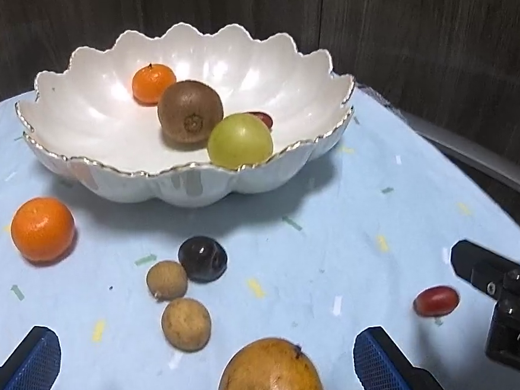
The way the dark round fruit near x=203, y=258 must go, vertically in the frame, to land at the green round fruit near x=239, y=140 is up.
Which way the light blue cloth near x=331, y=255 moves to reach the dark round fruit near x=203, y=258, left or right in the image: left.
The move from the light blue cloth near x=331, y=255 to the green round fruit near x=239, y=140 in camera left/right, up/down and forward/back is 0.06 m to the left, 0.08 m up and 0.02 m forward.
